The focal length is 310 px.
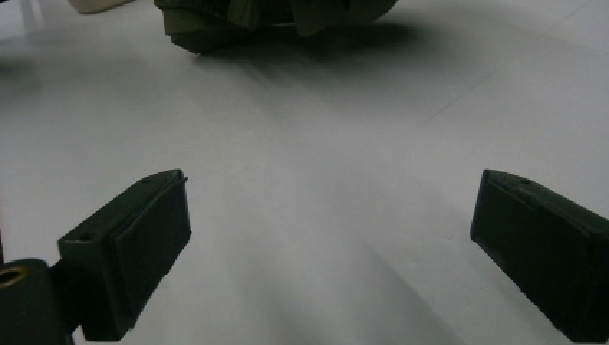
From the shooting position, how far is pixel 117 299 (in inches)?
2.41

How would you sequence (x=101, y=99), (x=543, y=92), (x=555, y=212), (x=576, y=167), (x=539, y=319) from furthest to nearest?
(x=101, y=99), (x=543, y=92), (x=576, y=167), (x=539, y=319), (x=555, y=212)

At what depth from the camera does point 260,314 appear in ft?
0.398

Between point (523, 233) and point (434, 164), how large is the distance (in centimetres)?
8.4

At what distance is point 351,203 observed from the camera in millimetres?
148

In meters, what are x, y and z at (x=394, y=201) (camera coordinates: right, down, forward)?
(0.042, 0.014, 0.146)

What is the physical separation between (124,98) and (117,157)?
0.063 metres

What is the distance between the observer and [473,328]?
110 mm

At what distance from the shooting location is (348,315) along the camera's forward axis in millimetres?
117

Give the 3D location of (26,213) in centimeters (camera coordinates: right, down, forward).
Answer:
(-15.0, 2.2, 16.7)

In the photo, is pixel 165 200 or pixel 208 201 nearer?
pixel 165 200

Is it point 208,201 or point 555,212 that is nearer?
point 555,212

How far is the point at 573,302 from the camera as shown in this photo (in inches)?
2.52

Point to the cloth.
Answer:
[275, 19]

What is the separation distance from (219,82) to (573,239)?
216 mm

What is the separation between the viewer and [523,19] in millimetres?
236

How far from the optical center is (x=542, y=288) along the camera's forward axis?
0.072m

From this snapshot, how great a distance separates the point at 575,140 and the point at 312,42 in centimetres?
18.2
